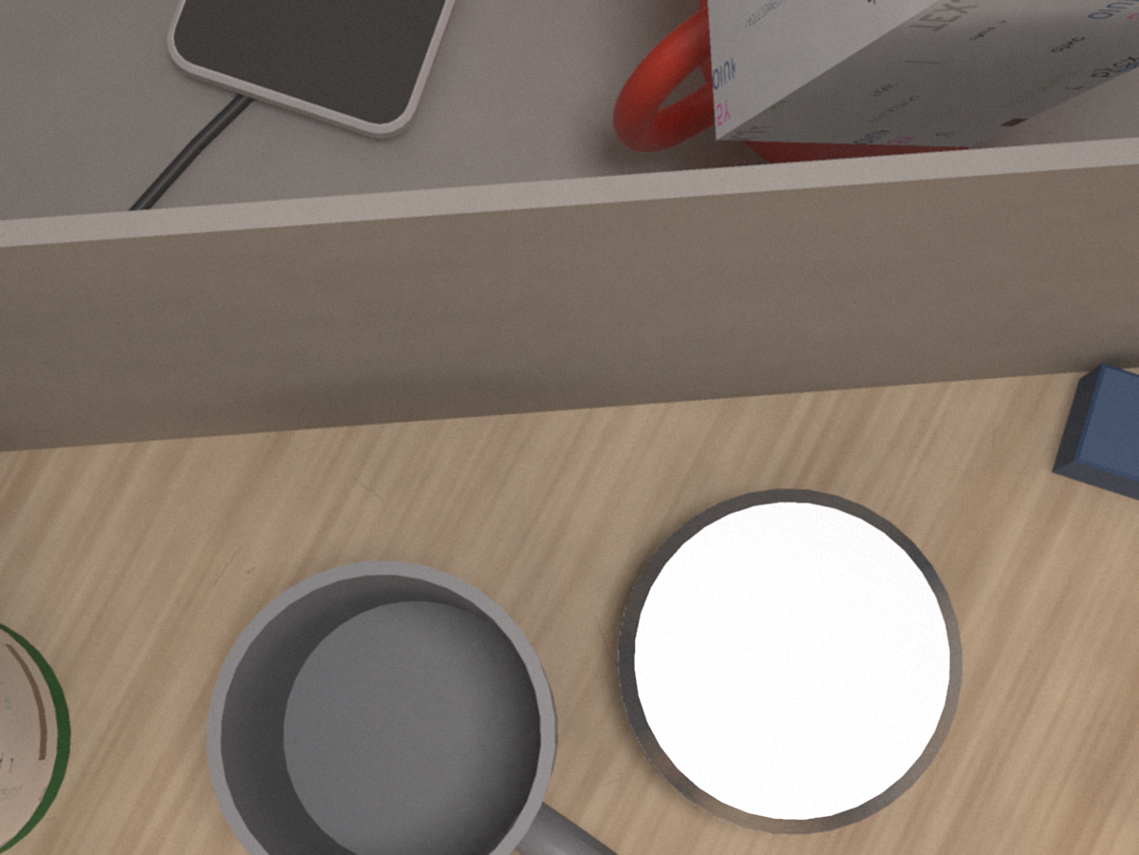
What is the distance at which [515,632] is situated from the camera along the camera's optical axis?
0.443 m

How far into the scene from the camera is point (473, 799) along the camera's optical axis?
1.753ft

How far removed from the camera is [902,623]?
510mm

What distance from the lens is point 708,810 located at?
50.7cm

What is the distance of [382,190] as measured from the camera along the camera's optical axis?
558mm

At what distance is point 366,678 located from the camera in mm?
539

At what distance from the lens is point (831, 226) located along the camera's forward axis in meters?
0.364

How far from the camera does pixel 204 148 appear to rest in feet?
1.831

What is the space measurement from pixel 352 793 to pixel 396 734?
1.9 centimetres

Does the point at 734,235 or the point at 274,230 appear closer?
the point at 274,230

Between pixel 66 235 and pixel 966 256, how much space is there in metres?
0.169

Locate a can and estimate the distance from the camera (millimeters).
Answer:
[789,661], 508 millimeters

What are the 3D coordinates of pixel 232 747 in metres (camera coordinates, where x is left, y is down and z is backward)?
(0.074, 0.070, -0.455)

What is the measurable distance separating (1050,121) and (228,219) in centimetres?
29.6

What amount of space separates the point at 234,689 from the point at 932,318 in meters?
0.173

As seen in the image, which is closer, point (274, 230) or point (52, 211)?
point (274, 230)

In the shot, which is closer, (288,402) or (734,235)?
(734,235)

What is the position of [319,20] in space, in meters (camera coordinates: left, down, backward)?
(0.066, -0.108, -0.552)
